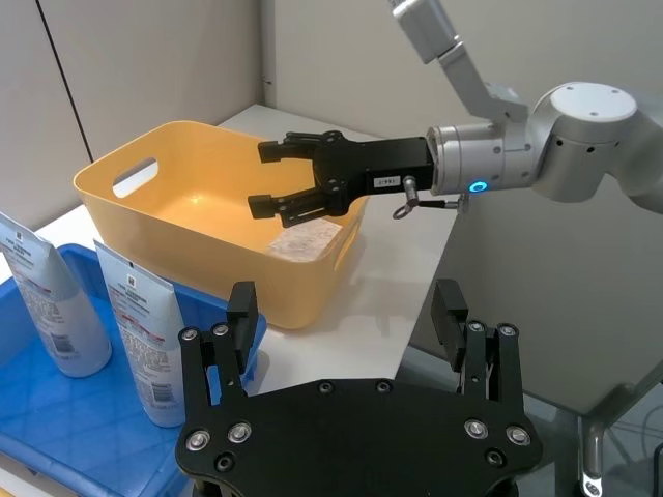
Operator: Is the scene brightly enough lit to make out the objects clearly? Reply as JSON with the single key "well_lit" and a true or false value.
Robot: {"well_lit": true}
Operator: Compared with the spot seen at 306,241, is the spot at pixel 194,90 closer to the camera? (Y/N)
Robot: N
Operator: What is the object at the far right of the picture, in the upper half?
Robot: It is a white and silver robot arm with a black gripper on its end.
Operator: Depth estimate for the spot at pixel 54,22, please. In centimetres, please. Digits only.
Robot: 47.6
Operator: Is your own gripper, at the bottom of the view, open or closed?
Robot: My gripper is open, with its two fingers spread wide apart.
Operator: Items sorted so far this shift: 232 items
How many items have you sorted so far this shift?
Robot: 232 items
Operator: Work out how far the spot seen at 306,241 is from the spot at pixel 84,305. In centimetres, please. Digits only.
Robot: 28.2
